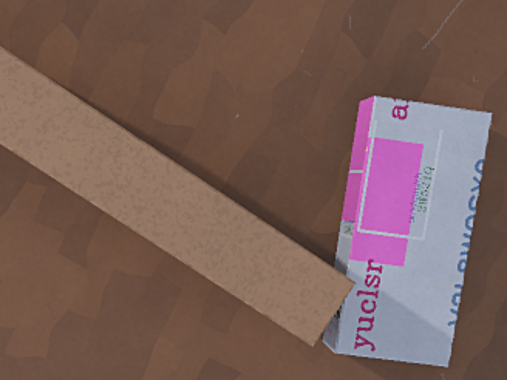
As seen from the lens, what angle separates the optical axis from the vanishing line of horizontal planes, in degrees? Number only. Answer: 82
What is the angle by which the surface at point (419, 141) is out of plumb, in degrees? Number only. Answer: 90
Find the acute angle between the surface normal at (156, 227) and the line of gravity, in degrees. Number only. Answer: 0
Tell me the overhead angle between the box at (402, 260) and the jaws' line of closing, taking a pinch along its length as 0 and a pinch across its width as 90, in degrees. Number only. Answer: 83
